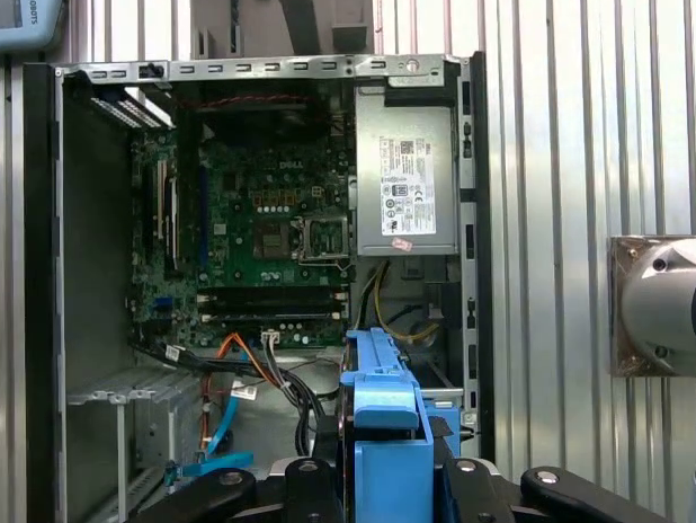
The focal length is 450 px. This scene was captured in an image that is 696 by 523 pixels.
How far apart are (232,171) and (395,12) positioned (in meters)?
0.27

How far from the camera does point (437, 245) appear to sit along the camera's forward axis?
35.2 cm

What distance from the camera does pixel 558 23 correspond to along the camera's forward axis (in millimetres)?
520

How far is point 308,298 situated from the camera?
486 mm

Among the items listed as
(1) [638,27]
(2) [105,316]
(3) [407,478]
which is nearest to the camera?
(3) [407,478]

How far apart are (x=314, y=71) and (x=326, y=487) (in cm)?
31.4

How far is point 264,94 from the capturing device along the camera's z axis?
359 mm

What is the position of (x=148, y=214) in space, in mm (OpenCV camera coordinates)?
(-222, -52, 495)

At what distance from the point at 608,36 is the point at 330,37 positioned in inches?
12.82

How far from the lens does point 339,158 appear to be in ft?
1.63

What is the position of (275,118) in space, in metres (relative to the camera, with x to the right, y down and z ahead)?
(-0.061, -0.121, 0.379)

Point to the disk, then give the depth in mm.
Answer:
(385, 413), 124 mm

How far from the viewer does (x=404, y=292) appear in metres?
0.50

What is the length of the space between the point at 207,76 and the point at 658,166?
0.50 m

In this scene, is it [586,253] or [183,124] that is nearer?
[183,124]

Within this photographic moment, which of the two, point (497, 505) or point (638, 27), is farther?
point (638, 27)

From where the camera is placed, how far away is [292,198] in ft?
1.61

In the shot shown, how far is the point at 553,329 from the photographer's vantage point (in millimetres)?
510
